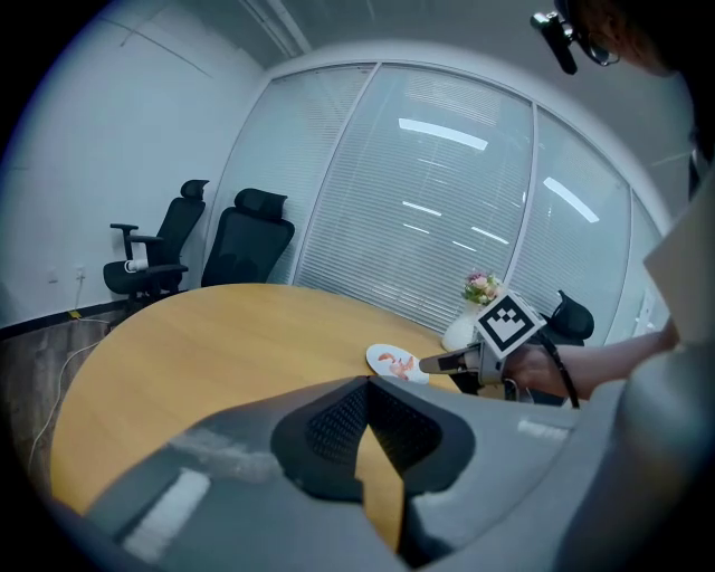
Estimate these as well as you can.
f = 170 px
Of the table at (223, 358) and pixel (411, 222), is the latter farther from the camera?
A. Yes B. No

A.

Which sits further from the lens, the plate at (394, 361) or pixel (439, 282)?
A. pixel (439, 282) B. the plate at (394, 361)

A.

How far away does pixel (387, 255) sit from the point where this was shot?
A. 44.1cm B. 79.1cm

B.

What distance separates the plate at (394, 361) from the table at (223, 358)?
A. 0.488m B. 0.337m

B.

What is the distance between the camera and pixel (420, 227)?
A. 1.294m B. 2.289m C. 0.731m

C.

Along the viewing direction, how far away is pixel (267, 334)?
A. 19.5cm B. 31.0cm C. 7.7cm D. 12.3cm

B.

